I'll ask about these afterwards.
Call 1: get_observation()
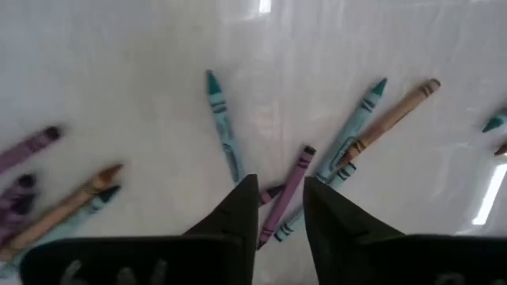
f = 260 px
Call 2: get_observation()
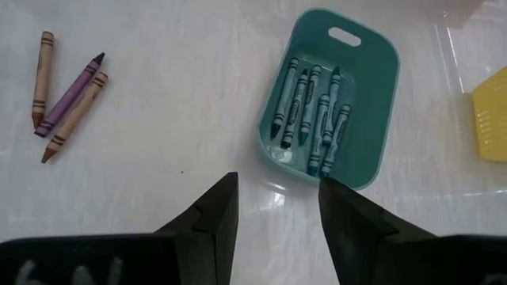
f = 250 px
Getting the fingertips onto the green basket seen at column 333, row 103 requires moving 7 cm to the right, 0 cm up and 17 cm forward.
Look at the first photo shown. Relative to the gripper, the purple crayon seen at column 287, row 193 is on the right.
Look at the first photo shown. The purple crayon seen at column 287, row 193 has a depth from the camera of 19 cm.
